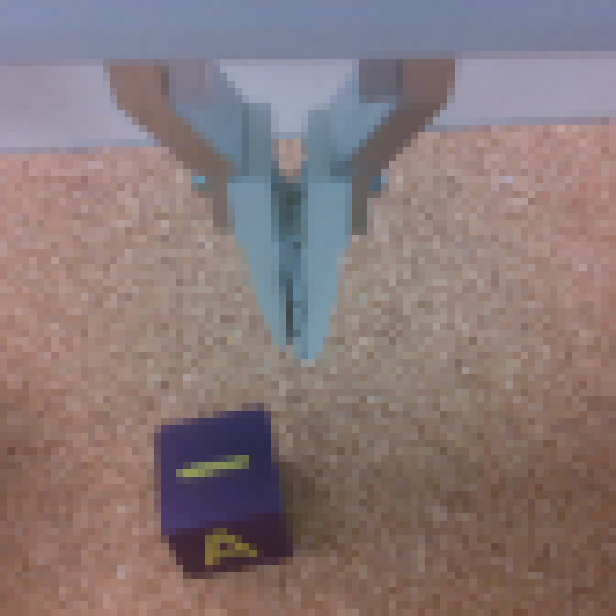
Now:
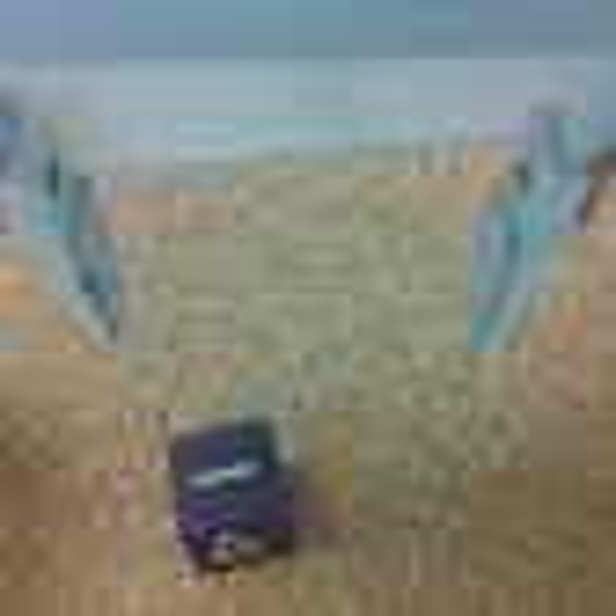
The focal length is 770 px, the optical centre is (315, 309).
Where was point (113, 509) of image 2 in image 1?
[96, 503]
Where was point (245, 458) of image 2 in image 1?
[238, 451]
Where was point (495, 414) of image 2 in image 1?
[512, 412]
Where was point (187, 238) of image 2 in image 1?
[186, 218]
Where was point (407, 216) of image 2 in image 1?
[422, 201]
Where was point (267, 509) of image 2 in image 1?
[260, 507]
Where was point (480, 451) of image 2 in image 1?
[494, 450]
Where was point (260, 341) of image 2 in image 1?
[260, 327]
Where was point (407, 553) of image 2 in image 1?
[412, 559]
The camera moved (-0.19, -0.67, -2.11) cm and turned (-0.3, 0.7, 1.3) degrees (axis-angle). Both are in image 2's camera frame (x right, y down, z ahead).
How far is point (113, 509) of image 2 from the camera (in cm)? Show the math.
Match in image 1: (96, 503)
Lens distortion: small
With the camera's turn undone = (96, 503) rotated by (0.3, -0.7, -1.3) degrees = (91, 504)
Parallax in x = 91 − 113 = -22 px
Pixels from centre = 91 − 315 = -224 px
Depth = (focal length × move right − pixels from centre × move ahead) / parallax = (770 × (-0.19) − (-224) × (-2.11)) / (-22) = (-146.3 − 472.64) / (-22) = -618.94 / (-22) = 28.1 cm
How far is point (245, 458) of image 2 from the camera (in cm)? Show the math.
Match in image 1: (238, 451)
Lens distortion: small
With the camera's turn undone = (238, 451) rotated by (0.3, -0.7, -1.3) degrees = (232, 449)
Parallax in x = 232 − 245 = -13 px
Pixels from centre = 232 − 315 = -83 px
Depth = (focal length × move right − pixels from centre × move ahead) / parallax = (770 × (-0.19) − (-83) × (-2.11)) / (-13) = (-146.3 − 175.13) / (-13) = -321.43 / (-13) = 24.7 cm
